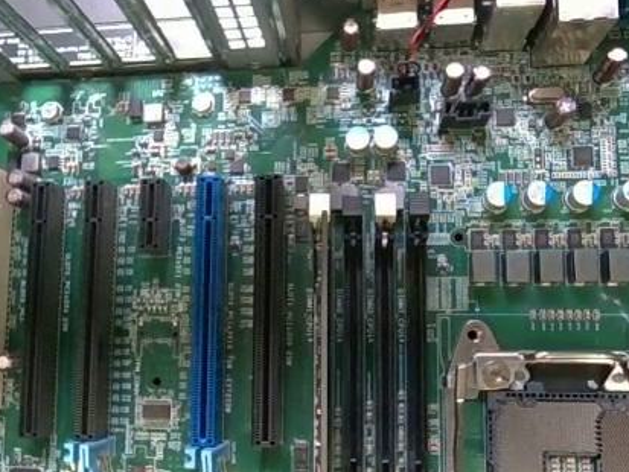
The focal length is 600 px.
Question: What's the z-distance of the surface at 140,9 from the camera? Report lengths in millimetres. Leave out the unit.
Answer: 187

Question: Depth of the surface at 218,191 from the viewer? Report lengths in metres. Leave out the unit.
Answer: 0.21

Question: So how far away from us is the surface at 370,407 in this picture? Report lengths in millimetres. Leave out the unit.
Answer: 193

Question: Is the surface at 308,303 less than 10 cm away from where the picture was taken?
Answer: nope

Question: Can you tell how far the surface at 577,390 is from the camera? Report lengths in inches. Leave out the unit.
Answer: 8

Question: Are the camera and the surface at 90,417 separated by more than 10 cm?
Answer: yep

